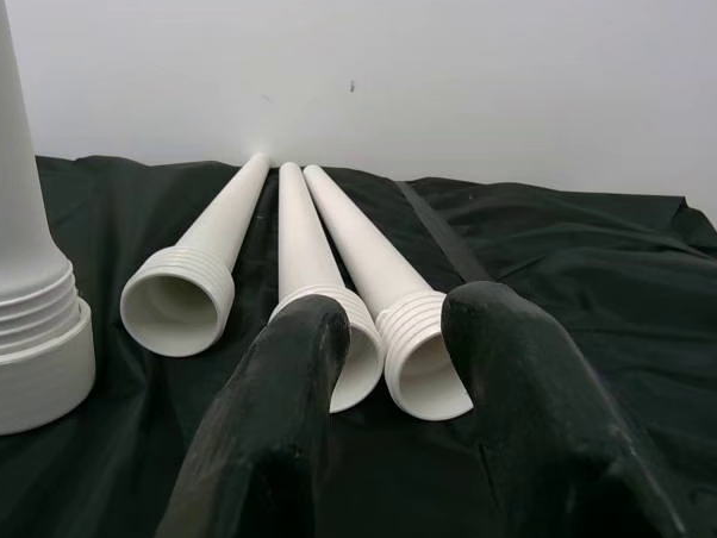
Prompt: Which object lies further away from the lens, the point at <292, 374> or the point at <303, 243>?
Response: The point at <303, 243>

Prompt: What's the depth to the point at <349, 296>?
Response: 0.236 m

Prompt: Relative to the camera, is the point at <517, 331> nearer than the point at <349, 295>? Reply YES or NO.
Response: YES

